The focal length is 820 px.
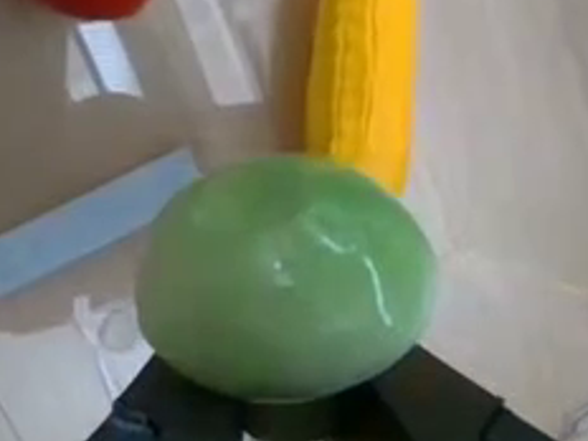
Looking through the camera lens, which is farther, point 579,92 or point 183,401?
point 579,92

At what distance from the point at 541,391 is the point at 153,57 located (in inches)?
4.16

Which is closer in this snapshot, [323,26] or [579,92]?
[323,26]

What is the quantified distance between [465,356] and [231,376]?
9.5cm

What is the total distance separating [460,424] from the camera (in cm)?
7.4

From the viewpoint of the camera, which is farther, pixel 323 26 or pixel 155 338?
pixel 323 26

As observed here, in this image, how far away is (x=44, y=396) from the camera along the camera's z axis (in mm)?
136

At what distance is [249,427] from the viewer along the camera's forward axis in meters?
0.09

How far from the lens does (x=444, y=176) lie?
158 millimetres

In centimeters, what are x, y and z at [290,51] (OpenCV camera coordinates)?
(-0.1, -2.9, 14.1)

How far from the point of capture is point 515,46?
15.9 centimetres

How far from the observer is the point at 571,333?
0.582ft

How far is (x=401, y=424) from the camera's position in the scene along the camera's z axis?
74 mm

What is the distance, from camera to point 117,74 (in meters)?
0.13

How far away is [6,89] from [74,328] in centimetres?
4.1

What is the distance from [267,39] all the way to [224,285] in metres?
0.07

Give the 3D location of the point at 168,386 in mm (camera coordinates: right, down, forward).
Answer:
(-12, 16, 80)

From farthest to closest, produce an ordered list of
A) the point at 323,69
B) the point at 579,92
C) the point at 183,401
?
the point at 579,92 → the point at 323,69 → the point at 183,401

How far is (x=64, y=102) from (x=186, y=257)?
0.184 ft

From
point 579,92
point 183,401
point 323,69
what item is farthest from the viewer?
point 579,92

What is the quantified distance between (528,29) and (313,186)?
8.9cm

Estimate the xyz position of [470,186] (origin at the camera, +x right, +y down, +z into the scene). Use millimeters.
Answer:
(33, -7, 161)

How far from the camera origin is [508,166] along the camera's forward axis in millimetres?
163
